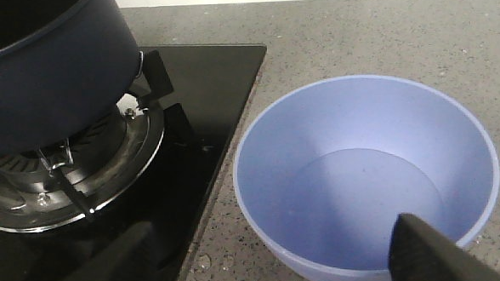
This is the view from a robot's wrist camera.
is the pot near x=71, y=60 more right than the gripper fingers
No.
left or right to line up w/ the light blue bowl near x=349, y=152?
Right.
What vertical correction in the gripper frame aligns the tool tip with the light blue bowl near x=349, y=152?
2.1 in down.
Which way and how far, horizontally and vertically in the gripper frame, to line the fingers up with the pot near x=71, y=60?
5.1 in left, 0.8 in up.
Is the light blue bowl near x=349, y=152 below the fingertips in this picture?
No.
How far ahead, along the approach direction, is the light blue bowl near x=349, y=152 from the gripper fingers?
Approx. 7.7 in.
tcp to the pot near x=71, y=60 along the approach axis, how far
Approx. 6.9 in.
